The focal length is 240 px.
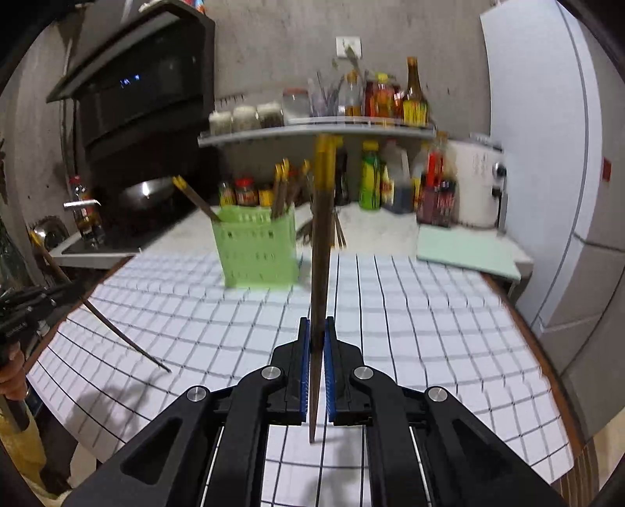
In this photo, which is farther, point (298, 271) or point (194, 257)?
point (194, 257)

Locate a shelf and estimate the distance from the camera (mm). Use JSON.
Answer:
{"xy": [312, 129], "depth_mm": 639}

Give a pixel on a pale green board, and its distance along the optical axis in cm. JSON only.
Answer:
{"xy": [468, 249], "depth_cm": 51.7}

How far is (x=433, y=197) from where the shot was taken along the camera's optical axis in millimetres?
598

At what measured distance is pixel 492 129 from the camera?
2.011 ft

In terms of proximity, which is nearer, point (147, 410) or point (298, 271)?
point (147, 410)

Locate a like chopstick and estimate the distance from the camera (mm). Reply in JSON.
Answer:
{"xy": [323, 242], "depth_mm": 82}

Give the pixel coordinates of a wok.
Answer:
[144,191]

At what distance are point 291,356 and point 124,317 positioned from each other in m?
0.440

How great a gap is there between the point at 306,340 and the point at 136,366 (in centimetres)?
32.3

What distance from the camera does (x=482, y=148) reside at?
52.3 cm

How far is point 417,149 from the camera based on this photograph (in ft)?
2.295

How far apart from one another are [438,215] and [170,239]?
0.818 metres

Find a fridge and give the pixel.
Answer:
(547, 155)

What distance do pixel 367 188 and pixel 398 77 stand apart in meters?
0.445

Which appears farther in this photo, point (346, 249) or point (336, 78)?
point (336, 78)

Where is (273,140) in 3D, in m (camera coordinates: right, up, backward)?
(-0.154, 0.457, -0.782)

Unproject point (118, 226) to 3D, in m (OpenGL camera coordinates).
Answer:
(-0.872, 0.174, -0.794)

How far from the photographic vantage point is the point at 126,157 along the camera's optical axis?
2.577 ft

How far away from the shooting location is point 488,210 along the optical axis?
61.2cm

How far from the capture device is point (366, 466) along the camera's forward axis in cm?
16.6

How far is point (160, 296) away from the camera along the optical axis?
1.317ft
